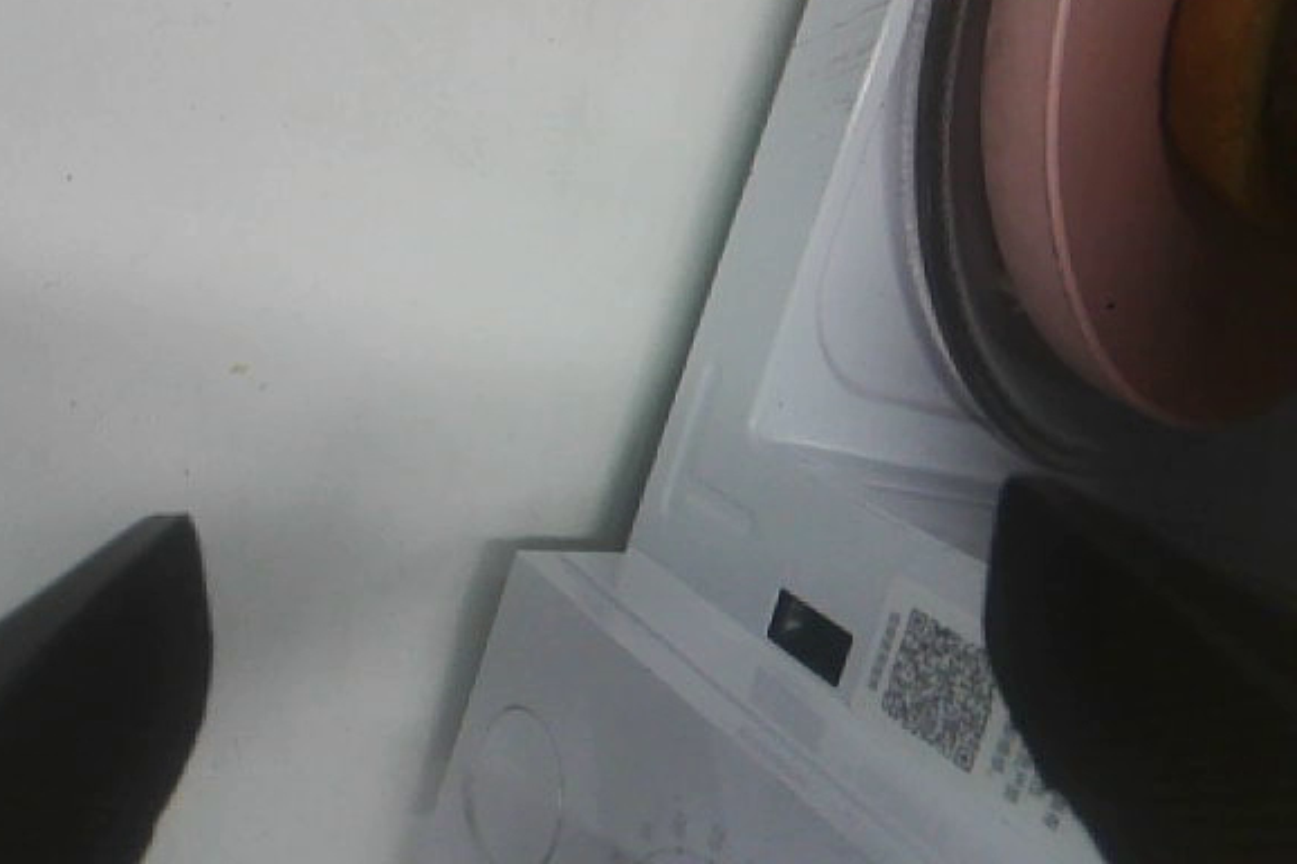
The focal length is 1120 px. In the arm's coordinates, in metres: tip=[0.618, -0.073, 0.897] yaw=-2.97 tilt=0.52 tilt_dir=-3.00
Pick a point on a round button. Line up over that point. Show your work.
Round button: pixel (517, 775)
Going straight down, the gripper lands at: (221, 200)
Error right in the picture ≈ 0.042 m
Error up in the picture ≈ -0.133 m
Picture right, in the arm's axes = (cos(yaw), sin(yaw)) = (cos(-2.97), sin(-2.97)) = (-0.985, -0.171)
Picture up, in the arm's axes = (-sin(yaw), cos(yaw)) = (0.171, -0.985)
Move = error right × picture right + error up × picture up = 0.042 × (-0.985, -0.171) + (-0.133) × (0.171, -0.985) = (-0.064, 0.124) m
Goal = tip + move = (0.618, -0.073) + (-0.064, 0.124) = (0.554, 0.051) m
Distance to move = √((-0.064)² + 0.124²) = 0.140 m
Lined up before moving (within 0.02 m)? 0.140 ≥ 0.02, so no
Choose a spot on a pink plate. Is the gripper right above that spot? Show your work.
Pink plate: pixel (1170, 304)
Going straight down, the gripper lands at: (221, 200)
Error right in the picture ≈ 0.246 m
Error up in the picture ≈ -0.048 m
Picture right, in the arm's axes = (cos(yaw), sin(yaw)) = (cos(-2.97), sin(-2.97)) = (-0.985, -0.171)
Picture up, in the arm's axes = (-sin(yaw), cos(yaw)) = (0.171, -0.985)
Move = error right × picture right + error up × picture up = 0.246 × (-0.985, -0.171) + (-0.048) × (0.171, -0.985) = (-0.251, 0.005) m
Goal = tip + move = (0.618, -0.073) + (-0.251, 0.005) = (0.367, -0.068) m
Distance to move = √((-0.251)² + 0.005²) = 0.251 m
Lined up (within 0.02 m)? 0.251 ≥ 0.02, so no
